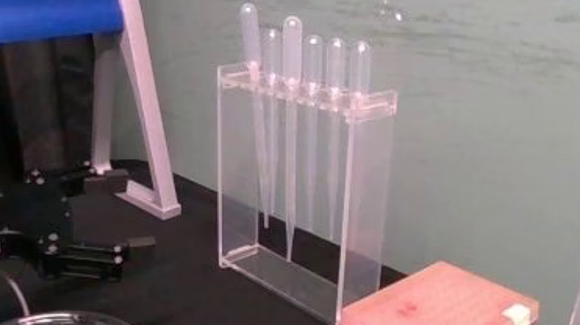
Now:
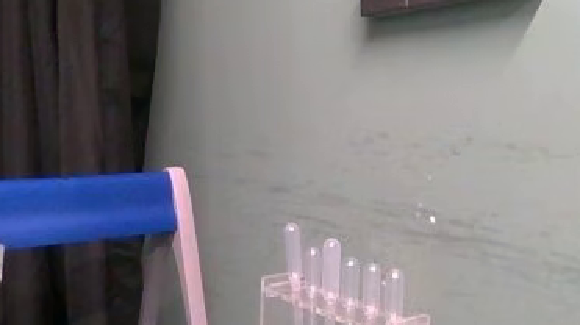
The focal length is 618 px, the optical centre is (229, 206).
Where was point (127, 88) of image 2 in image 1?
out of view
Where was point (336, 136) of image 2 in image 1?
out of view
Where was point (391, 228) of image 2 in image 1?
[355, 30]
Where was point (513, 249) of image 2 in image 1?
[481, 42]
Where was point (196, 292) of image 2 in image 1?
[149, 97]
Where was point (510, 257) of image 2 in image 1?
[477, 50]
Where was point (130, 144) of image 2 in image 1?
out of view
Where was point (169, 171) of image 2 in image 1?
out of view
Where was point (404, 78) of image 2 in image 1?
out of view
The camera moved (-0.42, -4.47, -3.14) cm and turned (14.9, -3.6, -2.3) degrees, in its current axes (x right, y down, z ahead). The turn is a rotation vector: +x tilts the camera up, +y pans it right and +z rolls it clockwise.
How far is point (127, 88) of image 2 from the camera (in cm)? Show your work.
Same point in image 1: out of view, so can't triangulate
Depth ≈ 102.4 cm
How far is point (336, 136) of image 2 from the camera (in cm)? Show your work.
Same point in image 1: out of view, so can't triangulate
Depth ≈ 100.8 cm
